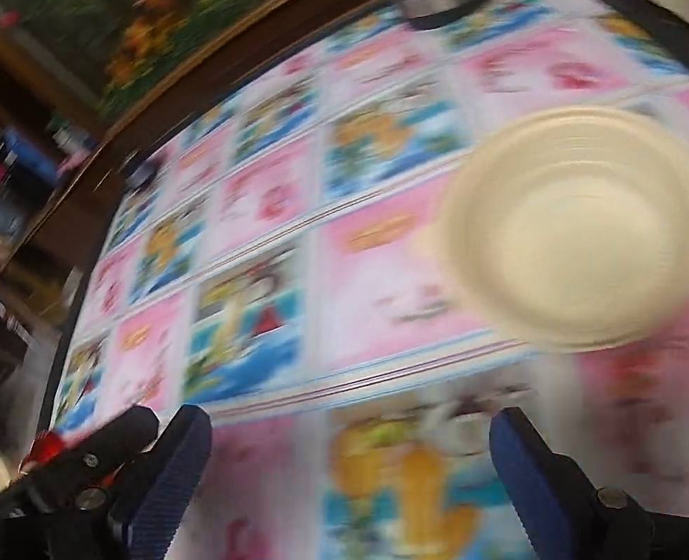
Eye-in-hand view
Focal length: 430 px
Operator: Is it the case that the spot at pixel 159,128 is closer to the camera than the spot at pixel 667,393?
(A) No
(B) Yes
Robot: A
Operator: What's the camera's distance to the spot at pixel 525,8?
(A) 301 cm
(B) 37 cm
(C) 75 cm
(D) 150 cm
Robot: B
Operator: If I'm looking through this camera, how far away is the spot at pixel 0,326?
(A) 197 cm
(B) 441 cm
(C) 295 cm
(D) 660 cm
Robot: C
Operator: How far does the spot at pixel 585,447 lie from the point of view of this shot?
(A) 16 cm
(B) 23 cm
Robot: A
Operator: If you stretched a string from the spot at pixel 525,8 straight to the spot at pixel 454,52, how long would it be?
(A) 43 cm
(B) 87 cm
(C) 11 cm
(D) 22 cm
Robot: C
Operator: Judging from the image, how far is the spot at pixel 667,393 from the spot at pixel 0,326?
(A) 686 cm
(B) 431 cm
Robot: B
